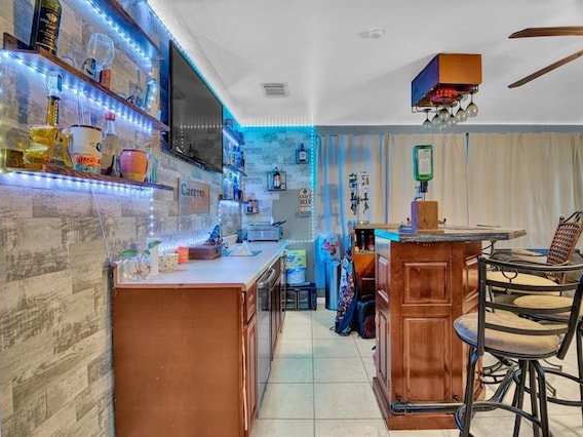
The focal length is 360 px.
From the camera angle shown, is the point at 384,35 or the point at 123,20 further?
the point at 384,35

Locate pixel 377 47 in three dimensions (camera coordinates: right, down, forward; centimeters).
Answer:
(66, -131, 274)

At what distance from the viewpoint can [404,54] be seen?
9.38 ft

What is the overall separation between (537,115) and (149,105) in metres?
4.88

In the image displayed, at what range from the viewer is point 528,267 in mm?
1262

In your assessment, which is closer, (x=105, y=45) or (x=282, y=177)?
(x=105, y=45)

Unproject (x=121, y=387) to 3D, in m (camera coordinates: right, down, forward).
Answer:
(-0.81, 0.81, 1.75)

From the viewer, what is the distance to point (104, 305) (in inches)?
66.8

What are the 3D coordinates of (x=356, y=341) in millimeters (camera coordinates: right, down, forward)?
(635, 1189, 3459)

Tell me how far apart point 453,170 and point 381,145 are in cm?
110

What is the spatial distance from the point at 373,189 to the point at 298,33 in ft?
9.49

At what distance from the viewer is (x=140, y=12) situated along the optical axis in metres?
2.09

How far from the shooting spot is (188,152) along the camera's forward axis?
104 inches

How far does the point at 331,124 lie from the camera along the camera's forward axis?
202 inches

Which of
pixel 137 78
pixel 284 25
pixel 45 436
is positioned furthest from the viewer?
pixel 284 25

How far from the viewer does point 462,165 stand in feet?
16.5

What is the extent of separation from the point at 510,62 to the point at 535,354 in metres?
2.59

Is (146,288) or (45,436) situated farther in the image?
(146,288)

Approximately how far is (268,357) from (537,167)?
187 inches

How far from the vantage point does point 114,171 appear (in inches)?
65.8

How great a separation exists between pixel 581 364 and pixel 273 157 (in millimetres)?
4124

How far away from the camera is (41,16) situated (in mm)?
1185

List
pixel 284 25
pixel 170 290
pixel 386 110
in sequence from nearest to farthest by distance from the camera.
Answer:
pixel 170 290 → pixel 284 25 → pixel 386 110
